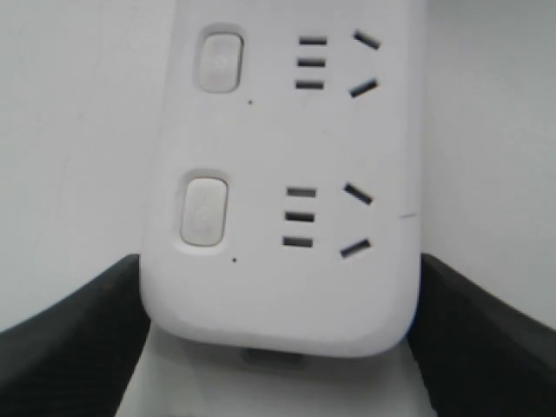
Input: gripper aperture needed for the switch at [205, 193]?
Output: 1.1 cm
